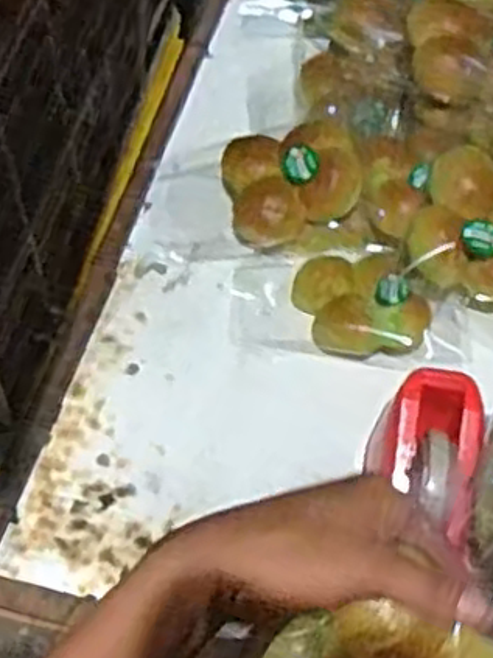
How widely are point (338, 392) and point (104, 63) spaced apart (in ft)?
1.108

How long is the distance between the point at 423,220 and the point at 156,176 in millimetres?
263

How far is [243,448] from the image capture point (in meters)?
0.729

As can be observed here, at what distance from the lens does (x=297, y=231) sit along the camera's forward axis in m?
0.813

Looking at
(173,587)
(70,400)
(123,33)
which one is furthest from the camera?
(123,33)

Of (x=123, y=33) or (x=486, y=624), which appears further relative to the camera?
(x=123, y=33)

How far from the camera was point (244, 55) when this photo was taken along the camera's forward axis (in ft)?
3.187

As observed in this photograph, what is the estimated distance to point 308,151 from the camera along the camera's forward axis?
797mm

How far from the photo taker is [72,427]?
74.5cm

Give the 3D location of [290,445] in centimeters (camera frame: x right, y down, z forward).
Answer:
(3.4, 9.1, 72.5)

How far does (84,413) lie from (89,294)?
0.110 metres

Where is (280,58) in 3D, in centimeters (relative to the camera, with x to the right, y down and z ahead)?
(3.5, -27.3, 96.0)

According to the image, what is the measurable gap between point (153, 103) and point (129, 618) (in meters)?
0.667

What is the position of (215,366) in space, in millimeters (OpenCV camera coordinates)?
(-25, 31, 775)

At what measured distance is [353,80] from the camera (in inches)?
36.02

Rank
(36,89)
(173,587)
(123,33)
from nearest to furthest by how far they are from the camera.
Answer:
(173,587) → (36,89) → (123,33)

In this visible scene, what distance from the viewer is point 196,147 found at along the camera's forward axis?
0.897 m

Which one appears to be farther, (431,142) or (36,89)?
(431,142)

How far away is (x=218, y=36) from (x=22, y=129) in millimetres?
392

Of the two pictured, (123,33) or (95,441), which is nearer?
(95,441)

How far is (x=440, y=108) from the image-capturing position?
0.803 m

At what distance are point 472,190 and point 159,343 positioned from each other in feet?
0.944

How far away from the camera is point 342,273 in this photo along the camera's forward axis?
0.806 m
